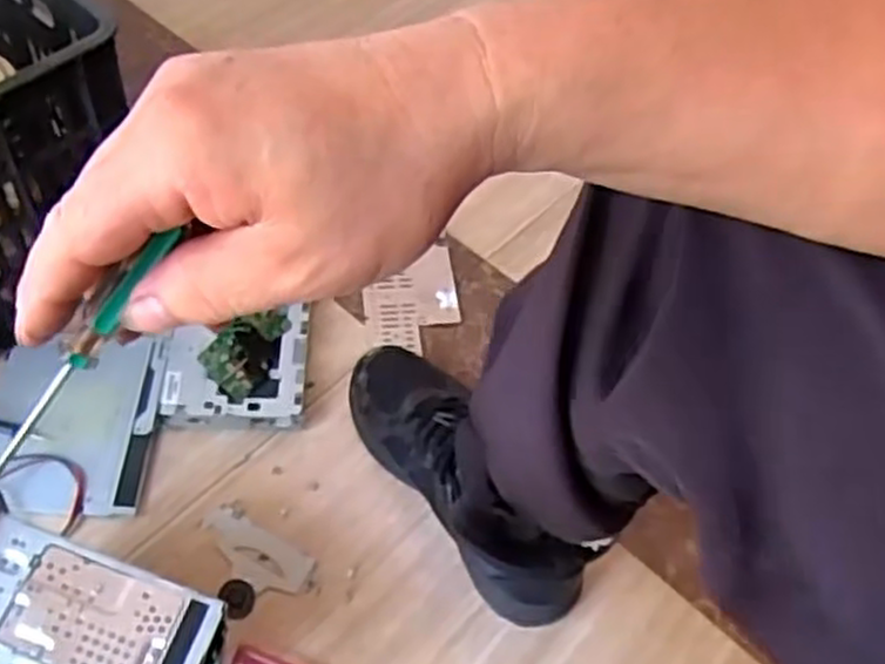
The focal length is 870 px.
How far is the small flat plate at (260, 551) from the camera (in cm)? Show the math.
Edge pixels: (205, 519), (309, 589)
Physical span ≈ 10.4 cm
Apparent span = √((309 − 205)² + (589 − 519)²) = 125 px
Distance from the camera = focal length × physical span / apparent span = 870 × 10.4 / 125 = 72.4 cm
